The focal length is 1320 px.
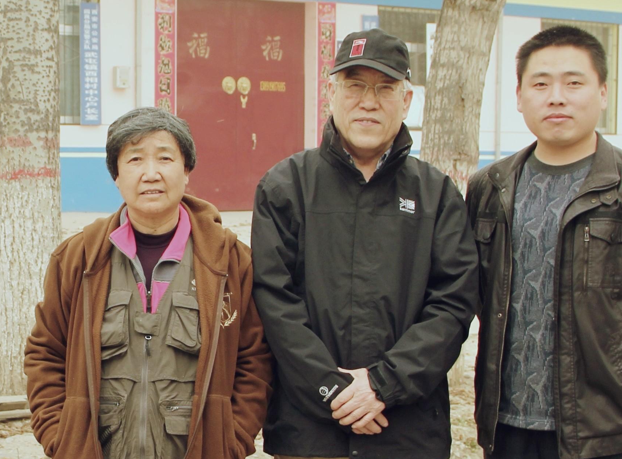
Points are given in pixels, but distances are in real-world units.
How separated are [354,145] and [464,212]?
0.37 metres

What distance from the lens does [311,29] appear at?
17972 mm

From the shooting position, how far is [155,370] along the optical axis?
3547 millimetres

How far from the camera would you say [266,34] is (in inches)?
693

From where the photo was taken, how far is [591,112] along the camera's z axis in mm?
3780

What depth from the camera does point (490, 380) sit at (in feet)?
12.4

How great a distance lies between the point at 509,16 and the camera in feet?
64.3

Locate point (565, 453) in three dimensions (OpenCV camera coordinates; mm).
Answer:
(685, 607, 3610)

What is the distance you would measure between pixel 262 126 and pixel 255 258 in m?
14.1

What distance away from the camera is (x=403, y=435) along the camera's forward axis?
3607 millimetres

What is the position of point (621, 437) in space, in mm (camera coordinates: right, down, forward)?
(838, 569, 3641)

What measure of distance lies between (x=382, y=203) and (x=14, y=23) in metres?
2.88

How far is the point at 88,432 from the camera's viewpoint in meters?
3.46

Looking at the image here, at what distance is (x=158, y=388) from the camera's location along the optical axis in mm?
3539

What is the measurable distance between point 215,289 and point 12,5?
2.88 m

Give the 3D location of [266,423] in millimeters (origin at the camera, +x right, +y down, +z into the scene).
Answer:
(-124, 551, 3723)

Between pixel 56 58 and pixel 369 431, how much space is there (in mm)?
3224

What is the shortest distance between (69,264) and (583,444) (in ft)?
4.85
